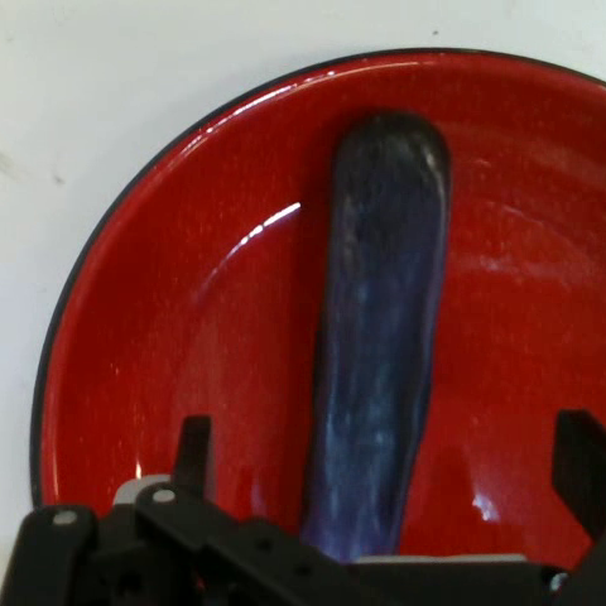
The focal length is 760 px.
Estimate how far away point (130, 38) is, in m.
0.305
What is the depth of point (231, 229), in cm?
26.6
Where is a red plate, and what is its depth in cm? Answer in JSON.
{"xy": [174, 354], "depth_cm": 25.7}
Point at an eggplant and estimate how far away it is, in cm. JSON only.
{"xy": [384, 314], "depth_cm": 22.4}
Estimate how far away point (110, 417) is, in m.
0.243
